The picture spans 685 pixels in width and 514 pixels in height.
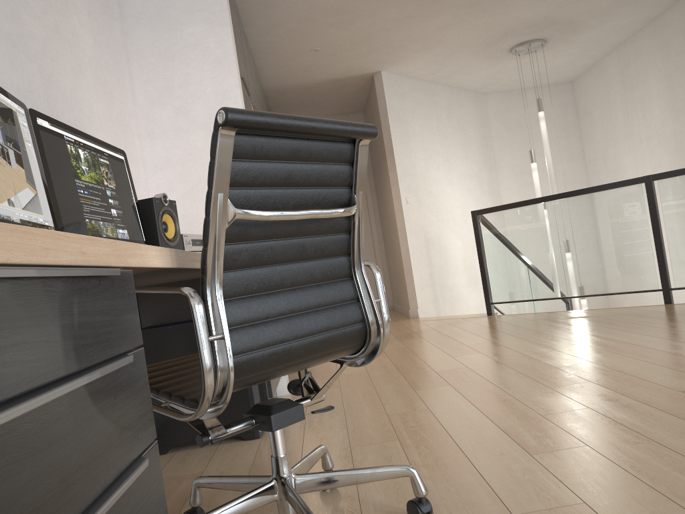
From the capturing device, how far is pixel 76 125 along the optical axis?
2430mm

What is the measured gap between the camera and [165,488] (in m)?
2.04

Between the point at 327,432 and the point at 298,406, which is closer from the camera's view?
the point at 298,406

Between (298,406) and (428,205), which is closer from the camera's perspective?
(298,406)

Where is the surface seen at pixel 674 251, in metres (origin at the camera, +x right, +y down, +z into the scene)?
(2.52, -0.04, 4.51)

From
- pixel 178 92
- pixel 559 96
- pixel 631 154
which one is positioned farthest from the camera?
pixel 559 96

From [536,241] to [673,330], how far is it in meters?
1.88

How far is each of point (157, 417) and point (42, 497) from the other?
199 centimetres

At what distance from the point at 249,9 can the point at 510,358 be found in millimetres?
3170

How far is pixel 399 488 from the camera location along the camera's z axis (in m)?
1.71

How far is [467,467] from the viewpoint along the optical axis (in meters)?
1.80

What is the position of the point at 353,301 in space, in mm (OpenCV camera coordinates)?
(28, 113, 1512)

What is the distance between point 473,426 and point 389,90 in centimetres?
495

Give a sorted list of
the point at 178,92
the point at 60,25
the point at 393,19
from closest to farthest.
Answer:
the point at 60,25
the point at 178,92
the point at 393,19

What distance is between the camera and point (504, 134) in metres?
8.08

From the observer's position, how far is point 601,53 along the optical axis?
23.0 ft

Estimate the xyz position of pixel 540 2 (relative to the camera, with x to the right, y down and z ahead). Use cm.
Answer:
(174, -224, 522)

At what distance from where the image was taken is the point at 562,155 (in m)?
8.10

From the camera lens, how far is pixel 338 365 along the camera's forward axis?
4.08 m

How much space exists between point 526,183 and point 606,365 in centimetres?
559

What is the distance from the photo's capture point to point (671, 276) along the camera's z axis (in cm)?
652

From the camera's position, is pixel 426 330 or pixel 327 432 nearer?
pixel 327 432

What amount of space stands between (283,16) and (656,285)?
142 inches
